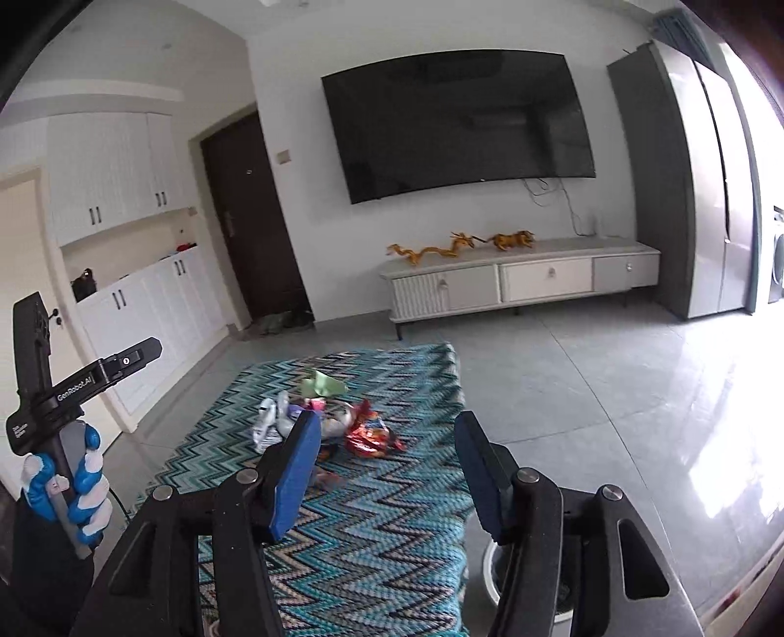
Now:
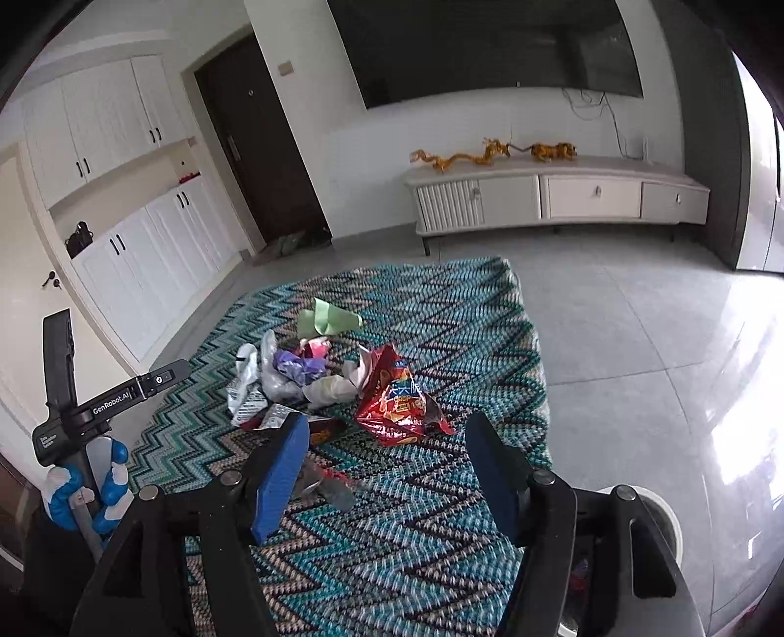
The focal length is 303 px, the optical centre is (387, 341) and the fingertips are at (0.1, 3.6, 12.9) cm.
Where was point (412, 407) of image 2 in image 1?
[380, 435]
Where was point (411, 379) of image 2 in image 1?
[379, 419]
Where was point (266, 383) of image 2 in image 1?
[281, 426]
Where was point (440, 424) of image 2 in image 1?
[398, 445]
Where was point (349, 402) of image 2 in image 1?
[340, 436]
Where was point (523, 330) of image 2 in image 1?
[453, 390]
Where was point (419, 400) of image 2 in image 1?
[384, 431]
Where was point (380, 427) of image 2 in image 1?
[360, 443]
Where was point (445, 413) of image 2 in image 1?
[401, 440]
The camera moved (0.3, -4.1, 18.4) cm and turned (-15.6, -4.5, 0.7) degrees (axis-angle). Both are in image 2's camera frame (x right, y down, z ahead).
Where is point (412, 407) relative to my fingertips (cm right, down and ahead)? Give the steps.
Match in image 1: (380, 435)
Lens distortion: small
Corrected for the turn = (380, 435) rotated by (15.6, 4.5, -0.7) degrees = (404, 350)
Shift in y = 350 − 407 = -57 px
Pixels from centre = 350 − 341 = 9 px
Depth = (focal length × move down − pixels from centre × move ahead) ÷ shift = (303 × (-4.1) − 9 × 18.4) ÷ (-57) = (-1242.3 − 165.6) ÷ (-57) = -1407.9 ÷ (-57) = 24.7 cm
Right of the camera = (x − centre x) × depth ÷ focal length = (412 − 387) × 24.7 ÷ 303 = 2.0 cm
Down from the camera = (y − centre y) × depth ÷ focal length = (407 − 341) × 24.7 ÷ 303 = 5.4 cm
From the fingertips = (right, down, depth) − fingertips = (2.0, 5.4, 24.7) − (0.1, 3.6, 12.9) = (1.9, 1.8, 11.8) cm
Would the fingertips close on that exact spot? no
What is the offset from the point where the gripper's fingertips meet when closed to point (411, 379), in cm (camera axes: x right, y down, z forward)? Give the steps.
Match in image 1: (379, 419)
Lens distortion: small
Corrected for the turn = (379, 419) rotated by (15.6, 4.5, -0.7) degrees = (403, 335)
Shift in y = 335 − 379 = -44 px
Pixels from centre = 335 − 341 = -6 px
Depth = (focal length × move down − pixels from centre × move ahead) ÷ shift = (303 × (-4.1) − (-6) × 18.4) ÷ (-44) = (-1242.3 − (-110.4)) ÷ (-44) = -1131.9 ÷ (-44) = 25.7 cm
Right of the camera = (x − centre x) × depth ÷ focal length = (411 − 387) × 25.7 ÷ 303 = 2.0 cm
Down from the camera = (y − centre y) × depth ÷ focal length = (379 − 341) × 25.7 ÷ 303 = 3.2 cm
From the fingertips = (right, down, depth) − fingertips = (2.0, 3.2, 25.7) − (0.1, 3.6, 12.9) = (1.9, -0.4, 12.8) cm
Would the fingertips close on that exact spot? no
